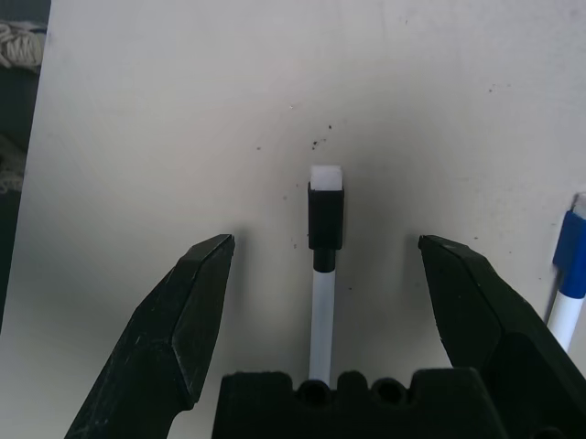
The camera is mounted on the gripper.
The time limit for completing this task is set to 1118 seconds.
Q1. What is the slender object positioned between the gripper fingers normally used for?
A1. It appears to be a pen or marker, which is normally used for writing or drawing.

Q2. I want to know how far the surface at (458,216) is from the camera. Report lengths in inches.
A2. 5.8 in

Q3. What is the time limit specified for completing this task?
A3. 1118 seconds

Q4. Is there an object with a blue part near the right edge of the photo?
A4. Yes, there is.

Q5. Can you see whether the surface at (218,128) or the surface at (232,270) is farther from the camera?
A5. The surface at (232,270)

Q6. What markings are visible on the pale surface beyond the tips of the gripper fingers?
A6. Small dark specks

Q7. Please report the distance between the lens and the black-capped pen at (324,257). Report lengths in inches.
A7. 5.8 in

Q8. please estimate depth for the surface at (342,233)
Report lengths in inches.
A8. 5.6 in

